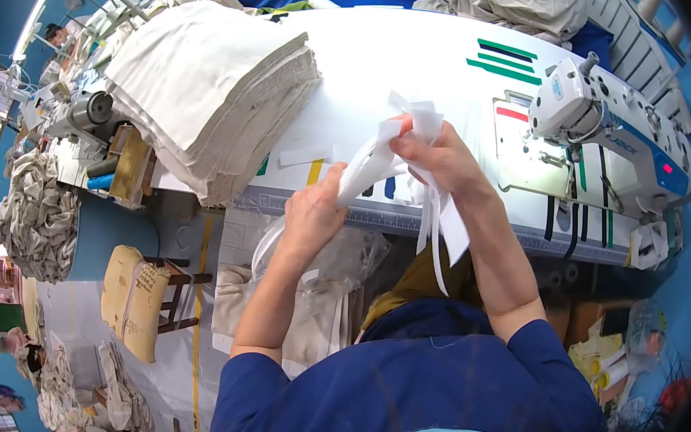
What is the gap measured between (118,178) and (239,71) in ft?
1.432

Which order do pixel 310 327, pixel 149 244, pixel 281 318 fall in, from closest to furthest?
pixel 281 318 → pixel 310 327 → pixel 149 244

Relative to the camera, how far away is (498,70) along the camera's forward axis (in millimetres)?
437

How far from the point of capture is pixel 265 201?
1.553ft

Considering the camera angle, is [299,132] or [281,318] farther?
[299,132]

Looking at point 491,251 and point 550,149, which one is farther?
point 550,149

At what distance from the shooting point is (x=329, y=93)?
1.535ft

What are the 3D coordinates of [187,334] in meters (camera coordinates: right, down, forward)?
(-0.851, 0.656, 1.168)

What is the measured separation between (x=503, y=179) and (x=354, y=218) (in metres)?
0.273

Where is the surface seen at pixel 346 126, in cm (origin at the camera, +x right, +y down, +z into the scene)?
(0.3, -15.7, 45.2)

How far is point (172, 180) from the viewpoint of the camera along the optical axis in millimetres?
514

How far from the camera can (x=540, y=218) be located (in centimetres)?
38.7

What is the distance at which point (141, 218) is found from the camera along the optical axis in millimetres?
1254

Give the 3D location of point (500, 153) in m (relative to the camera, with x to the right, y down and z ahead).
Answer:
(0.283, -0.112, 0.415)

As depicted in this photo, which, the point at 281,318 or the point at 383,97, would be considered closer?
the point at 281,318

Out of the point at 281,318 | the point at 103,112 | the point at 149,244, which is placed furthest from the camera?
the point at 149,244

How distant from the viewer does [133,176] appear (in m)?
0.501

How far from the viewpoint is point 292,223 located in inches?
13.27

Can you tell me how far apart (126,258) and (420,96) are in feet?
3.548

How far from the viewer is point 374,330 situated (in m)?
0.501

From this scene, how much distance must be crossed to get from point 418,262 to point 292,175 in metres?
0.360

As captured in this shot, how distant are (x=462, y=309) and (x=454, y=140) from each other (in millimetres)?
321

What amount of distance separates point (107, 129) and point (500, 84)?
97.0 centimetres
